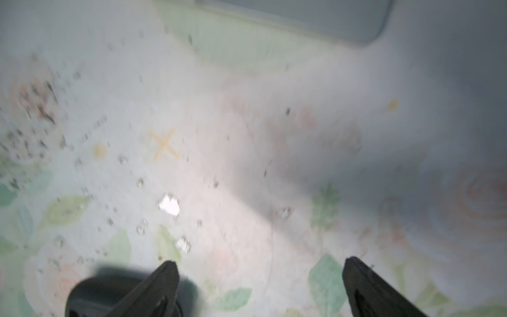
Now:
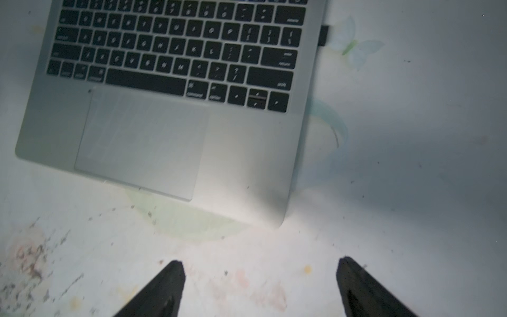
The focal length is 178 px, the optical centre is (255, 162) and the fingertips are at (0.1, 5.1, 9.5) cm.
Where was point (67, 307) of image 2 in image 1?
[90, 155]
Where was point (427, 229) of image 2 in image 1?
out of view
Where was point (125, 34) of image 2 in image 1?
out of view
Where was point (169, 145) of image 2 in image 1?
out of view
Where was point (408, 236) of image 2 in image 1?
out of view
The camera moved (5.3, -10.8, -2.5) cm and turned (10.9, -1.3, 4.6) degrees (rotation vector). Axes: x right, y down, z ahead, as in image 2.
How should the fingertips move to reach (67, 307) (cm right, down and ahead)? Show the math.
Match in image 1: (90, 155)
Lens distortion: small, but non-square pixels can throw off triangulation
Estimated depth ≈ 19.0 cm
Right of the camera ≈ -20.1 cm
Down from the camera ≈ 14.4 cm
From the fingertips = (right, down, depth) - fingertips = (-20.1, 14.4, 19.0) - (0.1, 5.1, 9.5) = (-20.2, 9.3, 9.5) cm
Is that point where the fingertips would close? no
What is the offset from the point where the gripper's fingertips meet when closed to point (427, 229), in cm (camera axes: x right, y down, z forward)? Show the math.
Match in image 1: out of view, so can't triangulate
Estimated depth ≈ 14.3 cm
Right of the camera ≈ 13.9 cm
Down from the camera ≈ 5.0 cm
From the fingertips = (right, down, depth) - fingertips = (13.9, 5.0, 14.3) - (0.1, 5.1, 9.5) = (13.8, -0.1, 4.8) cm
Is that point where the fingertips would close? no
